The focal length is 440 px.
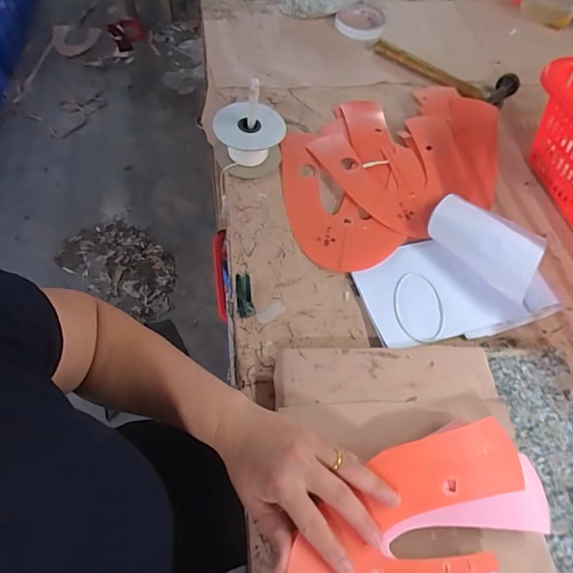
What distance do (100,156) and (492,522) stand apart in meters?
1.492

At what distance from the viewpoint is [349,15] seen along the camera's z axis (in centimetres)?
76.1

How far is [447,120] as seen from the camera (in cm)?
63.8

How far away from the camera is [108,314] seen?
1.356 ft

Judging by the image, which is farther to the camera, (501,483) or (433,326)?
(433,326)

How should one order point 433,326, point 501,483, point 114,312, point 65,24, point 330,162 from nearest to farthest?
point 501,483
point 114,312
point 433,326
point 330,162
point 65,24

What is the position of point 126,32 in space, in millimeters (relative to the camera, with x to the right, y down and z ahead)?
(-631, -1003, 1737)

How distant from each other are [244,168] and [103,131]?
1.142 metres

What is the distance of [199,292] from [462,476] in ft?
3.294

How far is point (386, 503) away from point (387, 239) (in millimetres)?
303

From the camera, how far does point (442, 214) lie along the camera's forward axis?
20.55 inches

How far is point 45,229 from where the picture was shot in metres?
1.308

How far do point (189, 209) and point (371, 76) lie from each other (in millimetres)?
835

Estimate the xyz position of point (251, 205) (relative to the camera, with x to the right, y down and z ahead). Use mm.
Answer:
(-44, -102, 555)

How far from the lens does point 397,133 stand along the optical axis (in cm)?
64.3

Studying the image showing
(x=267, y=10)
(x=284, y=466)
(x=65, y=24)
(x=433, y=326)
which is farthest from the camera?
(x=65, y=24)

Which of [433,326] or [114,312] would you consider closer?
[114,312]

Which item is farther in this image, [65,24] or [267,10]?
[65,24]

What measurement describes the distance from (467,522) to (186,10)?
1873 mm

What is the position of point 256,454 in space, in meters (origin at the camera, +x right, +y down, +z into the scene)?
(-0.023, 0.133, 0.349)

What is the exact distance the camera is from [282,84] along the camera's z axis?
0.675 metres

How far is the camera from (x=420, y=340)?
475 millimetres

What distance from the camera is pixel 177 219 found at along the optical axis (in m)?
1.402
